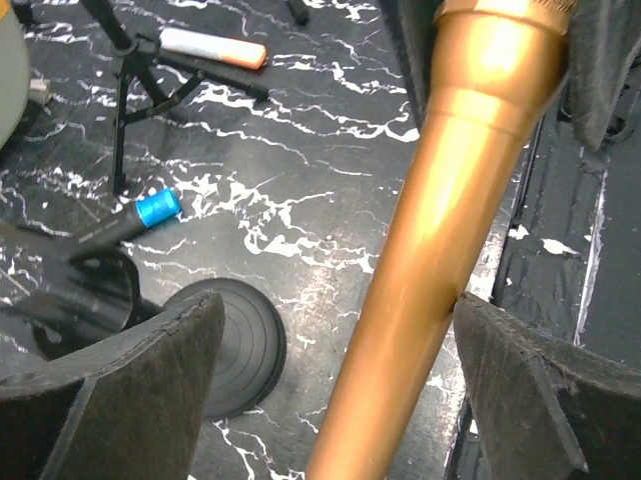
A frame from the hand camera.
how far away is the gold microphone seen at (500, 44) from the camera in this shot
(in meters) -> About 0.122 m.
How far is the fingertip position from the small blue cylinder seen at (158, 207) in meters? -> About 0.287 m.
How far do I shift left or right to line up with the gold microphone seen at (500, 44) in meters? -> Right: 0.047 m.
